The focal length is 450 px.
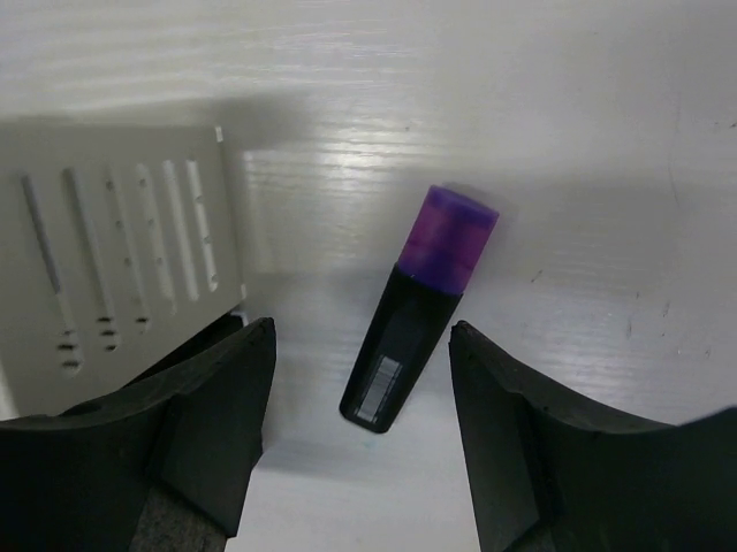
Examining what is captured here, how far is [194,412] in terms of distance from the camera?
86mm

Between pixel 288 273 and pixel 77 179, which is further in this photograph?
pixel 288 273

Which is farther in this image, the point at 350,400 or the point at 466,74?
the point at 350,400

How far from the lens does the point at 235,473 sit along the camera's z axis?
11.0cm

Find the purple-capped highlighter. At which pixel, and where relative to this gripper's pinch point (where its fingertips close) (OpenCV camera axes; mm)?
(417,312), offset (20, -5, 17)

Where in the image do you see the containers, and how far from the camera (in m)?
[128,254], 0.133 m

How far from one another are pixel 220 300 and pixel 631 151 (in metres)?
0.160

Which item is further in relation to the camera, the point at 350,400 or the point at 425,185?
the point at 350,400

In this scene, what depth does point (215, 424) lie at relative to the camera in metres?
0.097

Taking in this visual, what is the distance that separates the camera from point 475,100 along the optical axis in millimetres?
156

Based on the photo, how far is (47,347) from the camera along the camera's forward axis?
10.6 cm

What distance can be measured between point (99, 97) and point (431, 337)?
0.167m

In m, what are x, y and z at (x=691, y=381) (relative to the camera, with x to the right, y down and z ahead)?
(0.117, 0.041, 0.167)

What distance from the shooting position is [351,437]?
20.7 cm

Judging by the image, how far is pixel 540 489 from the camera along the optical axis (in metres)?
0.066

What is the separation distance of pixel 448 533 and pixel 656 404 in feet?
0.364

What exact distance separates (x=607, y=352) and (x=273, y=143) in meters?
0.151

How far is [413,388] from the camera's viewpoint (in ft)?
0.634

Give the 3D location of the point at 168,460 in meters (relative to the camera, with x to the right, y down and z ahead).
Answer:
(-0.035, 0.032, 0.076)
